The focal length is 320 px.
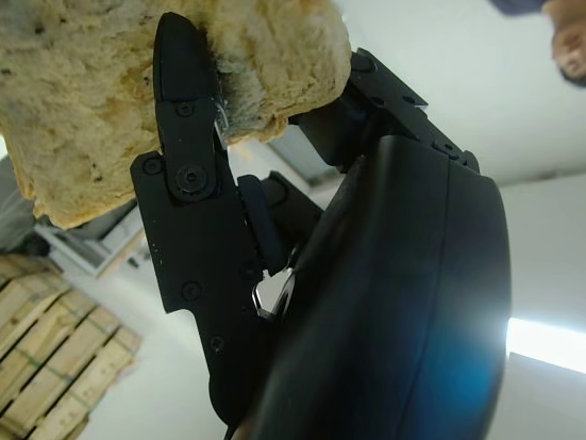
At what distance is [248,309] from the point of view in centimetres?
7.2

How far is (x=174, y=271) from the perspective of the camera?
0.236 feet

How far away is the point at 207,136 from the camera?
0.251 ft

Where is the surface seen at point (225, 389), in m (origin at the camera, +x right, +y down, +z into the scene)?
(-0.015, 0.037, 0.071)

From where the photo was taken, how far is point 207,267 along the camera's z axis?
7.3 cm

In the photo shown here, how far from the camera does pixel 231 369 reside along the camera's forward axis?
0.233 feet

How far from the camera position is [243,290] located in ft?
0.240

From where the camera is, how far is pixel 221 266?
73 millimetres

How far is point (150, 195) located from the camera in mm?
73

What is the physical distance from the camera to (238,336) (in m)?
0.072
